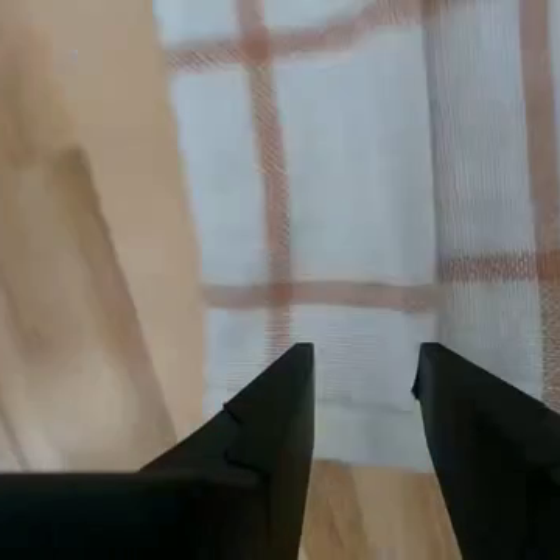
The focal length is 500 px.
**Question:** Please report the left/right offset of the cloth at (504, 178) from the gripper. [m]
**Answer:** 0.036 to the right

**Question:** If the hand keeps moving straight where it points, how far until the fingertips are level with the cloth at (504, 178)? [m] Number only.
**Answer:** 0.033

